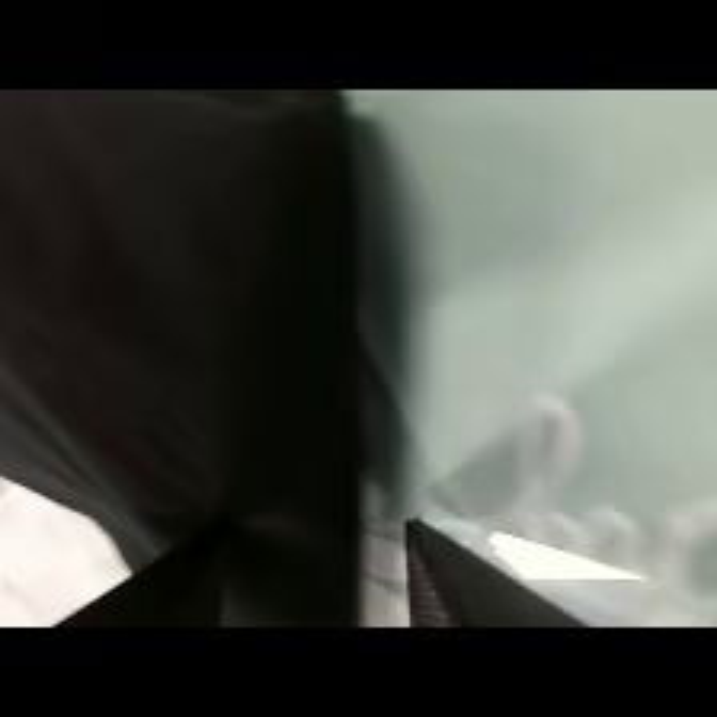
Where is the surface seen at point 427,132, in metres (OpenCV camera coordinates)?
(0.020, -0.045, 0.124)

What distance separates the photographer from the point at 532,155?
0.369 feet

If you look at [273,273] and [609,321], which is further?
[273,273]

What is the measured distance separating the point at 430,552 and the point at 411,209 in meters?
0.080

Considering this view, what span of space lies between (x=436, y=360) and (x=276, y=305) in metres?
0.043

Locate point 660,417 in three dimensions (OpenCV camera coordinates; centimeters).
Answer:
(5.7, 0.3, 11.9)

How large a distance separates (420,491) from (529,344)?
0.058 metres

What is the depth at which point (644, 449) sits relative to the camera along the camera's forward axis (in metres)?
0.125

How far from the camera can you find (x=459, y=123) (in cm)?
11.9

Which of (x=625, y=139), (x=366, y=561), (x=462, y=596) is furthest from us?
(x=366, y=561)

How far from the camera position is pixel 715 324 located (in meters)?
0.104

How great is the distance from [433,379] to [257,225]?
0.052 meters

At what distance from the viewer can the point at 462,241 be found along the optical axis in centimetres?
13.0

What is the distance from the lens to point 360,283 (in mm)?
156

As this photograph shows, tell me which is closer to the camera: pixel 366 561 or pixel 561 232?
pixel 561 232

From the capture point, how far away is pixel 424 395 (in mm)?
159

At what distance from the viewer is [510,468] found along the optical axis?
151 millimetres

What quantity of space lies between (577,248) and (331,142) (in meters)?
0.052

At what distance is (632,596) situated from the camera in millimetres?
145

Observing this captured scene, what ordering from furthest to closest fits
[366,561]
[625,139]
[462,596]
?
[366,561] → [462,596] → [625,139]

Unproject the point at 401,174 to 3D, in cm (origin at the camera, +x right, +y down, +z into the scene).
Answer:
(1.6, -4.1, 13.3)

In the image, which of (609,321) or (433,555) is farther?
(433,555)

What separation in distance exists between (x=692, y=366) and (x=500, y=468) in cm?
5.0
